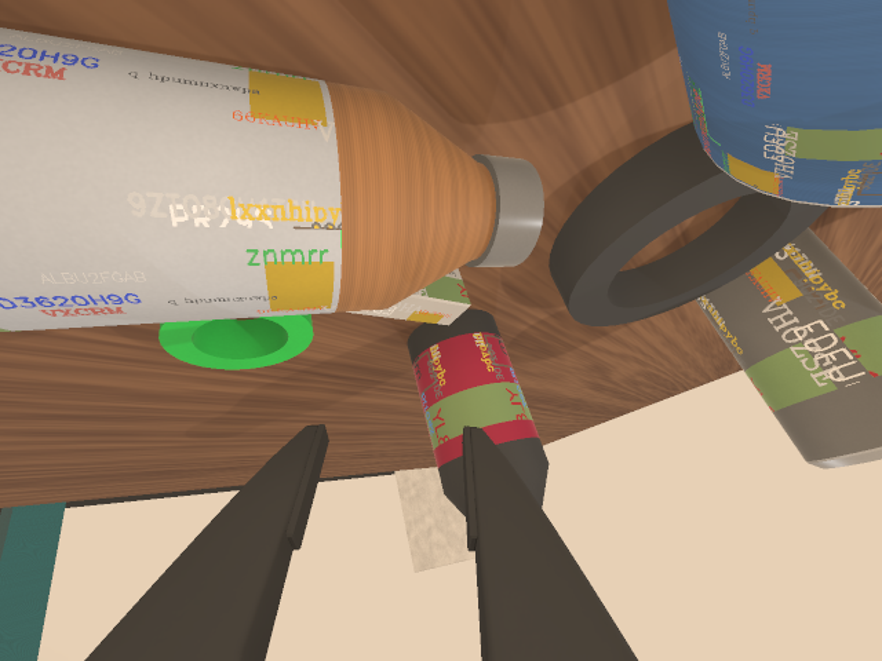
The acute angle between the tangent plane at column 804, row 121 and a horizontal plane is 58°.
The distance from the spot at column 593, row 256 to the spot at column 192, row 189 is 134 millimetres.
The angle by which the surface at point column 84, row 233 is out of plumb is 62°.
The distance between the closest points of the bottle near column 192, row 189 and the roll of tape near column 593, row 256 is 50 millimetres.
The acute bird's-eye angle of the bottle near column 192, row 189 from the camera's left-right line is 17°.
